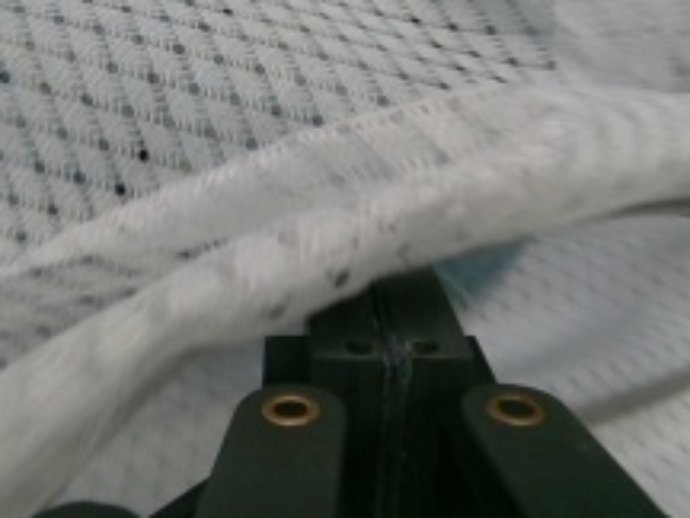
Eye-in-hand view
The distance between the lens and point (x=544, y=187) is 0.091 m.
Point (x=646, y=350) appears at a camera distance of 0.181 m.
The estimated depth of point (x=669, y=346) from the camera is 0.182 m.
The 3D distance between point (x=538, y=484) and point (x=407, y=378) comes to 0.020 m.
